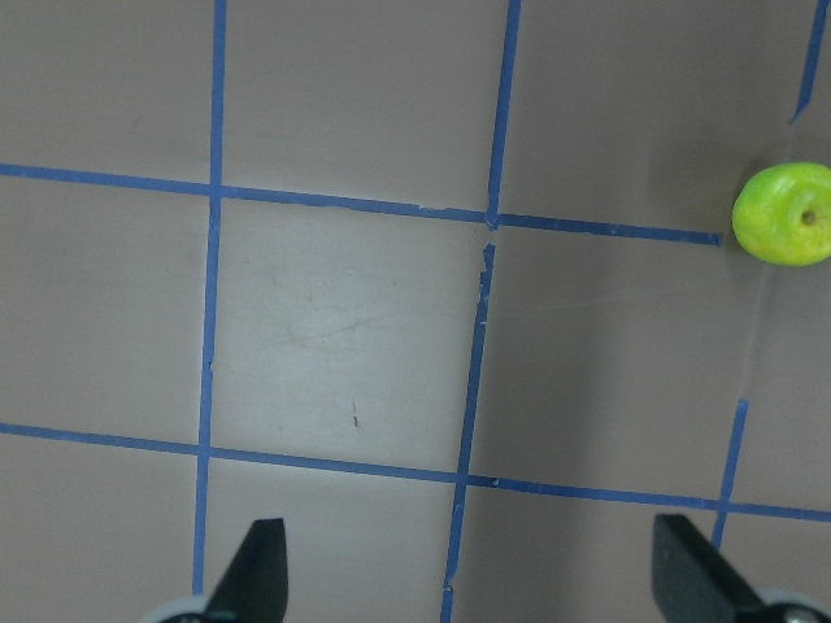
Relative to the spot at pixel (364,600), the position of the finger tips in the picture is higher.
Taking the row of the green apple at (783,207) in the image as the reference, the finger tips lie below it.
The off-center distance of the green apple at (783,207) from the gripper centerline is 10.1 inches to the right.
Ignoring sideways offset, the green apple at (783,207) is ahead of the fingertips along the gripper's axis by 12.0 inches.
